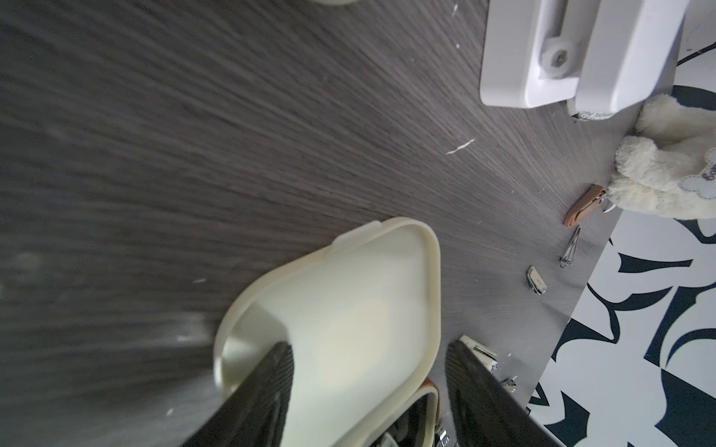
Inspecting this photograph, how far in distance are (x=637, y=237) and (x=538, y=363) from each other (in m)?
0.368

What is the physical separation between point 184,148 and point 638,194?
1.755 ft

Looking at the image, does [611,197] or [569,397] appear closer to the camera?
[611,197]

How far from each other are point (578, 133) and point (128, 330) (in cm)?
32.7

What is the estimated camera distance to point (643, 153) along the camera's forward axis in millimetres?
327

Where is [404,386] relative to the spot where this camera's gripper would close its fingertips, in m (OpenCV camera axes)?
(0.024, 0.047, 0.058)

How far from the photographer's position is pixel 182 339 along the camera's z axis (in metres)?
0.078

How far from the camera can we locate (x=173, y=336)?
0.076 metres

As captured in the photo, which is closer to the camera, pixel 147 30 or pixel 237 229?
pixel 147 30

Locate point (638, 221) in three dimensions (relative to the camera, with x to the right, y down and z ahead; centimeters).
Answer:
(63.7, 1.2, 57.9)

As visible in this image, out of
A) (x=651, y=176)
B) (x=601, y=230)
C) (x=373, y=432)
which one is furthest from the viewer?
(x=601, y=230)

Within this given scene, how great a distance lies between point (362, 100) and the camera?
0.289 ft

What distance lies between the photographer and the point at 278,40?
0.221ft

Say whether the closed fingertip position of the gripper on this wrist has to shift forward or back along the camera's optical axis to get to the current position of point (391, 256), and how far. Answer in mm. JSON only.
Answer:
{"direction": "forward", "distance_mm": 22}

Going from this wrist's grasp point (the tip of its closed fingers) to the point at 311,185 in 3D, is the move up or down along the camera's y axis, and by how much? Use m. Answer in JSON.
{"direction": "up", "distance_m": 0.060}

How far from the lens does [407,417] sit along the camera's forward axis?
0.530 ft

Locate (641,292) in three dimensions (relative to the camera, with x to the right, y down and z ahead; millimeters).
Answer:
(620, 161, 557)

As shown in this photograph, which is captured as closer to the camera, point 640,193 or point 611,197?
point 640,193

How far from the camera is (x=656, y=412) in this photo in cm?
51.0

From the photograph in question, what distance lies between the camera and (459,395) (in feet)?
0.271

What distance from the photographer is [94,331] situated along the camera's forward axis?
0.210ft

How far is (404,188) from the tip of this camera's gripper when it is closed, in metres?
0.068

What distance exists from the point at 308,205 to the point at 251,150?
0.025 metres

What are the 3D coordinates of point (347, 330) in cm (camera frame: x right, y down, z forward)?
(-0.7, 4.8, 11.3)

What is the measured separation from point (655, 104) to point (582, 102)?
40.8 cm

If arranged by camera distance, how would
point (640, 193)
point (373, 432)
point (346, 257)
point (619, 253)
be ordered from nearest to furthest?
point (346, 257) → point (373, 432) → point (640, 193) → point (619, 253)

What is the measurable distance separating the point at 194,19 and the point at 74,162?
0.128 ft
